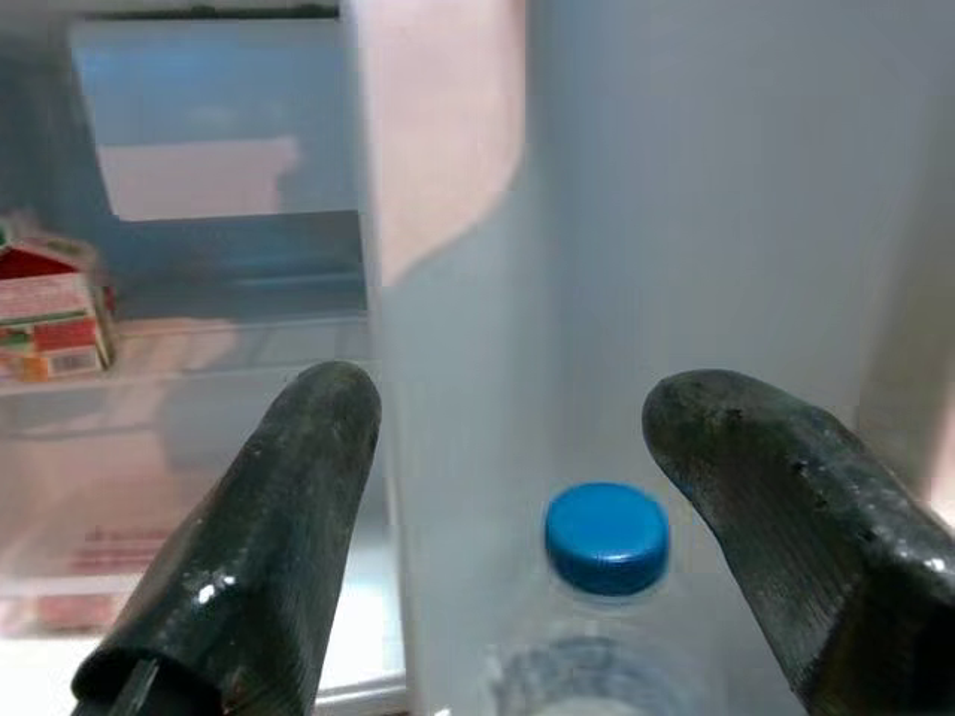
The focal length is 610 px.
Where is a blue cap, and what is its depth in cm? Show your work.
Location: (605, 537)
Endpoints: (543, 539), (669, 539)
Size in pixels = 669 − 543 = 126 px
Real size ≈ 2.6 cm
Distance = focal length × real size / size in pixels = 610 × 2.6 / 126 = 12.6 cm
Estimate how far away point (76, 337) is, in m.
0.398
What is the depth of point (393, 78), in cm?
14.2
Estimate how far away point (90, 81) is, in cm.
33.8
